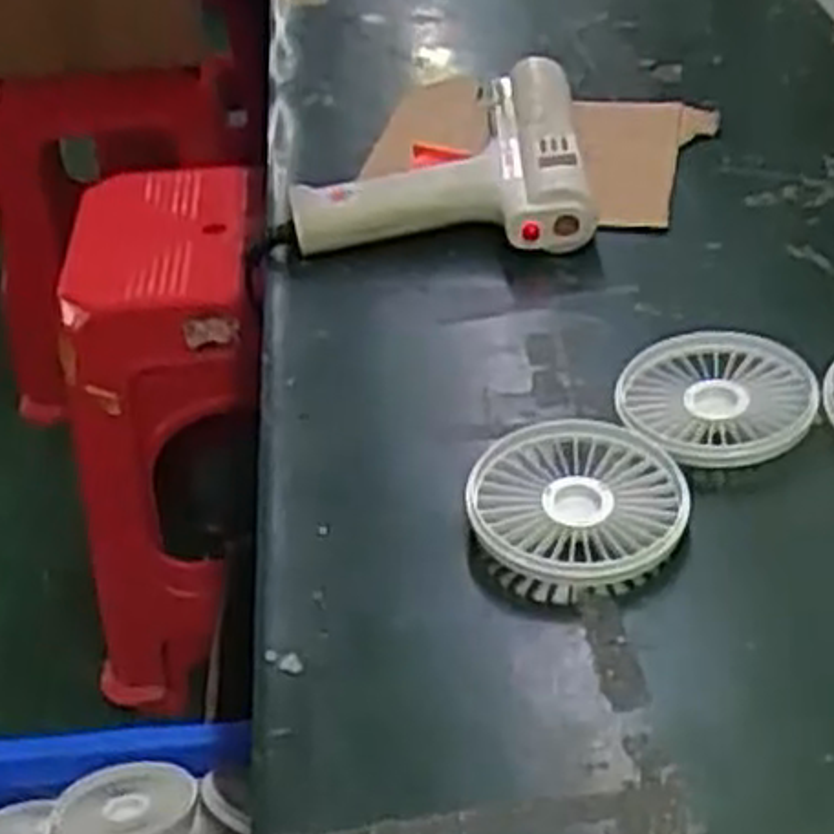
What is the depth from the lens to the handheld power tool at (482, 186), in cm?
74.4
